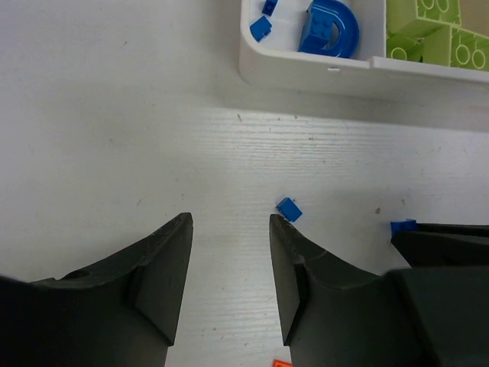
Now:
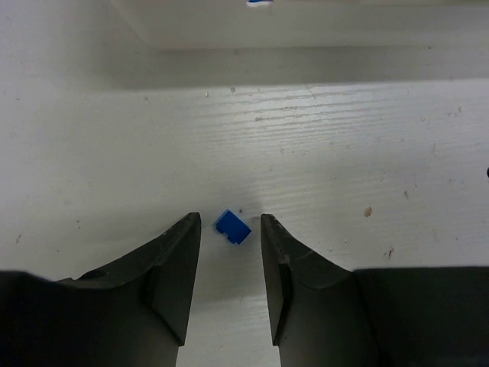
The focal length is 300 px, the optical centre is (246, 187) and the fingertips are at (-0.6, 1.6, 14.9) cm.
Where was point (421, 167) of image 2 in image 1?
[413, 183]
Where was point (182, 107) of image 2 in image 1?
[262, 124]
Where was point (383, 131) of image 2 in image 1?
[390, 156]
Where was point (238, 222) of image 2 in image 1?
[293, 206]
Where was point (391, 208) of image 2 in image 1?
[393, 209]
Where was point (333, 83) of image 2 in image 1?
[360, 121]
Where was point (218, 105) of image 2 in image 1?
[286, 126]
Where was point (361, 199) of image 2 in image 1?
[373, 201]
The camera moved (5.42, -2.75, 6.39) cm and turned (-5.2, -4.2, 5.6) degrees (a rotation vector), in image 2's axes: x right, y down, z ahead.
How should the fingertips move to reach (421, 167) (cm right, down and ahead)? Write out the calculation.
In image 1: (413, 183)
Lens distortion: small
With the camera's turn undone = (413, 183) rotated by (5.2, 4.2, -5.6) degrees = (442, 137)
Disparity in y = 137 − 167 = -30 px
Pixels from centre = 137 − 187 = -50 px
Depth = (focal length × move down − pixels from centre × move ahead) / disparity = (300 × (-2.75) − (-50) × 6.39) / (-30) = (-825 − (-319.5)) / (-30) = -505.5 / (-30) = 16.9 cm
Right of the camera = (x − centre x) × depth / focal length = (421 − 246) × 16.9 / 300 = 9.9 cm
Down from the camera = (y − centre y) × depth / focal length = (167 − 187) × 16.9 / 300 = -1.1 cm
Offset = (right, down, depth) − fingertips = (9.9, -1.1, 16.9) − (-0.6, 1.6, 14.9) = (10.5, -2.7, 2.0) cm
If I closed now, would that point be between the fingertips? no
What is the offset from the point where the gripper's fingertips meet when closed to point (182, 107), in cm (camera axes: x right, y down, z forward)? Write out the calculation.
In image 1: (262, 124)
Lens distortion: small
With the camera's turn undone = (262, 124) rotated by (5.2, 4.2, -5.6) degrees = (277, 92)
Disparity in x = 277 − 182 = 95 px
Pixels from centre = 277 − 246 = 31 px
Depth = (focal length × move right − pixels from centre × move ahead) / disparity = (300 × 5.42 − 31 × 6.39) / 95 = (1626 − 198.09) / 95 = 1427.91 / 95 = 15.0 cm
Right of the camera = (x − centre x) × depth / focal length = (182 − 246) × 15.0 / 300 = -3.2 cm
Down from the camera = (y − centre y) × depth / focal length = (107 − 187) × 15.0 / 300 = -4.0 cm
Offset = (right, down, depth) − fingertips = (-3.2, -4.0, 15.0) − (-0.6, 1.6, 14.9) = (-2.6, -5.6, 0.1) cm
If I closed now, would that point be between the fingertips? no
